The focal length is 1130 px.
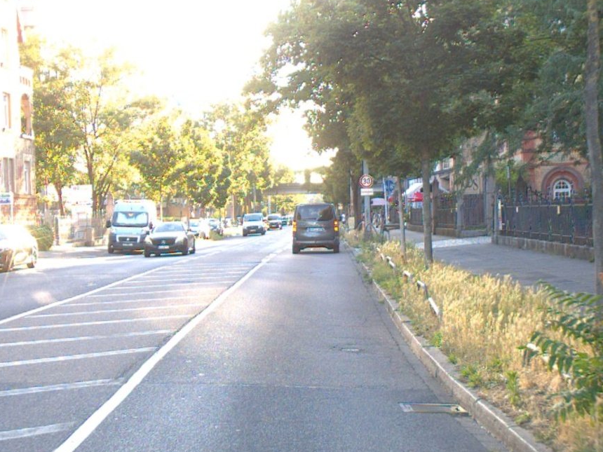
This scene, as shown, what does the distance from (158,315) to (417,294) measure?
3.99m

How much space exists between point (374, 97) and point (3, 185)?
45510 mm

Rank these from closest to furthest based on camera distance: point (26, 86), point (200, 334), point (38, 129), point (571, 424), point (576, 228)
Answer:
point (571, 424), point (200, 334), point (576, 228), point (26, 86), point (38, 129)

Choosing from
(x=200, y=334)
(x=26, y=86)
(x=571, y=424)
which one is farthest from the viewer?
(x=26, y=86)

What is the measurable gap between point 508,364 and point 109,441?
3.73 metres

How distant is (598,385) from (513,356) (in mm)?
3154

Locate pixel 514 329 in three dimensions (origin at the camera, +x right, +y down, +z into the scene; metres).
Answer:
(2.19, 1.02, 11.70)

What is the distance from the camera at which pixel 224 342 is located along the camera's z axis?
13997mm

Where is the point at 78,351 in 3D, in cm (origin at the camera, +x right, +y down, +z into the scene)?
(-256, 137, 1299)

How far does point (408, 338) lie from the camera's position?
1499 centimetres

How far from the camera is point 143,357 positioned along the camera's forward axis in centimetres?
1241

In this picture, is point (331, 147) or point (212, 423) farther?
point (331, 147)

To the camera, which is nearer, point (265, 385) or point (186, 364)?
point (265, 385)

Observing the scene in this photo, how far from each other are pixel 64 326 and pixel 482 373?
25.4 feet

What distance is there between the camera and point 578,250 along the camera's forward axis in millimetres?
27303

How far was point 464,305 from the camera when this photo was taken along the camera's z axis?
46.7ft

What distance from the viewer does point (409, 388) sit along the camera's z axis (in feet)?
34.2

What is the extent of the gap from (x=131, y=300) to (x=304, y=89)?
34.7 metres

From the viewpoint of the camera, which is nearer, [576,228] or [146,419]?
[146,419]

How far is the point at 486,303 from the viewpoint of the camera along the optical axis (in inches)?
573

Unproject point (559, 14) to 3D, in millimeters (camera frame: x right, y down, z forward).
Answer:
(8773, -6873, 38620)

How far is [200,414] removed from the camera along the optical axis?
8.89 metres

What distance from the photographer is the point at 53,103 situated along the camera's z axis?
78.5 metres
